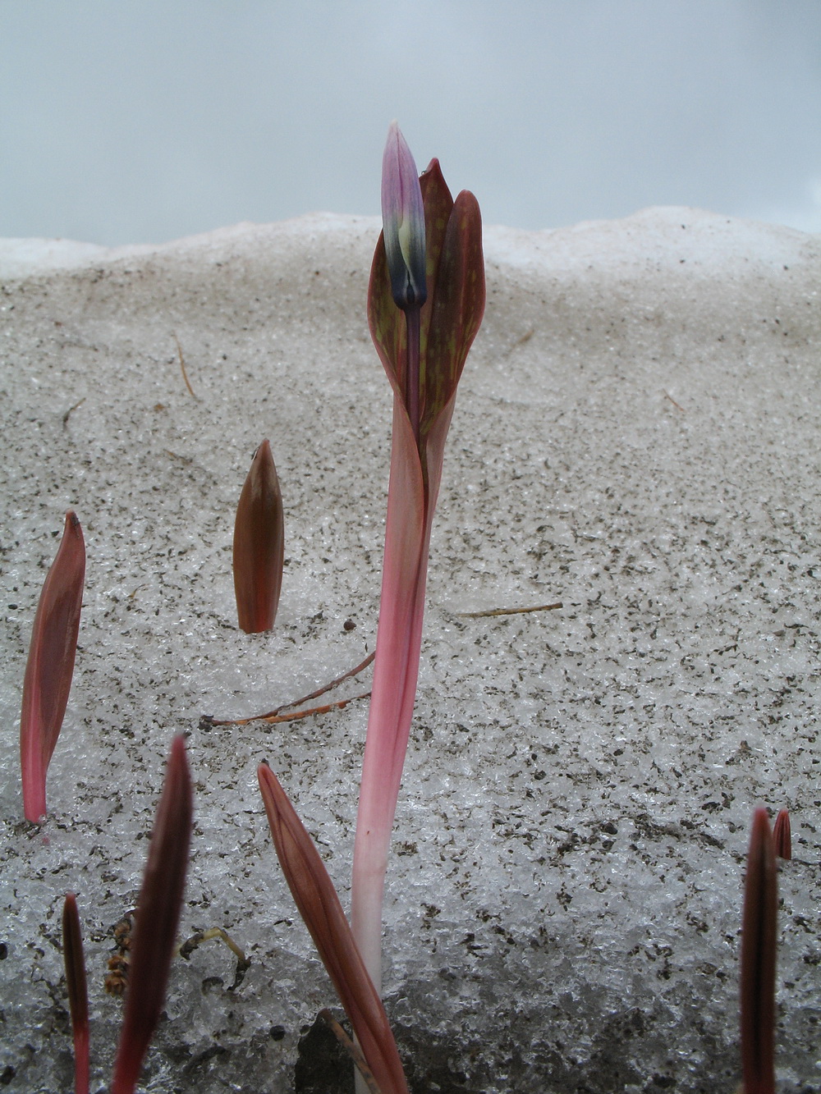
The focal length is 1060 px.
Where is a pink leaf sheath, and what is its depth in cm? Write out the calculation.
Pixel: (410, 514)
Opposite edges: (378, 987), (437, 167)
Span in the image = √((437 - 378)² + (987 - 167)²) = 822 px
Physical span ≈ 12.2 cm
Distance = focal length · physical span / span in the image = 1060 · 12.2 / 822 = 15.7 cm
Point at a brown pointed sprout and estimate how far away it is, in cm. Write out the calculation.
Pixel: (51, 666)
Opposite edges: (26, 818), (72, 512)
Span in the image = √((72 - 26)² + (818 - 512)²) = 309 px
Physical span ≈ 5.5 cm
Distance = focal length · physical span / span in the image = 1060 · 5.5 / 309 = 18.9 cm
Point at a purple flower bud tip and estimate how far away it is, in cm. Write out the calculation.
Pixel: (404, 222)
Opposite edges: (393, 121), (409, 308)
Span in the image = √((409 - 393)² + (308 - 121)²) = 188 px
Physical span ≈ 2.6 cm
Distance = focal length · physical span / span in the image = 1060 · 2.6 / 188 = 14.7 cm
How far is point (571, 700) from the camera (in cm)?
24.7
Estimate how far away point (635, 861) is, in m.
0.202
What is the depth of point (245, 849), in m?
0.202
